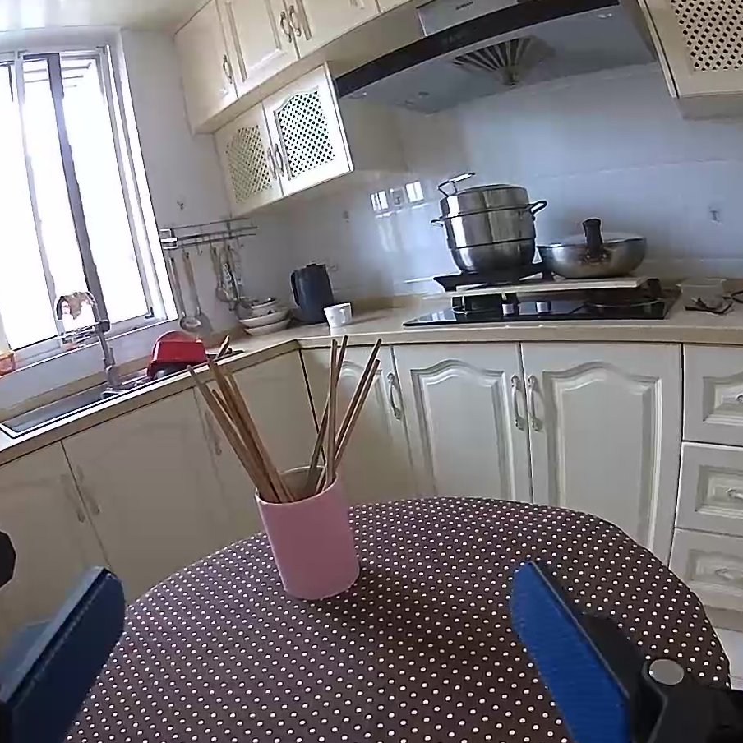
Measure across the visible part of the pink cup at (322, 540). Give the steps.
Physical size ≈ 7.6 cm
Edges: (272, 551), (352, 535)
Apparent size = √((352 - 272)² + (551 - 535)²) = 82 px
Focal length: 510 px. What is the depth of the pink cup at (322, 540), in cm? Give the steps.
Distance from the camera = focal length × physical size / apparent size = 510 × 7.6 / 82 = 47.3 cm
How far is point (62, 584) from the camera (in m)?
1.188
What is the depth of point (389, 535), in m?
0.550
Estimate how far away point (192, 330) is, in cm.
200.8
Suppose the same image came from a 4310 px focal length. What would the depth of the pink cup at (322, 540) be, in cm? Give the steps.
Distance from the camera = focal length × physical size / apparent size = 4310 × 7.6 / 82 = 399.5 cm
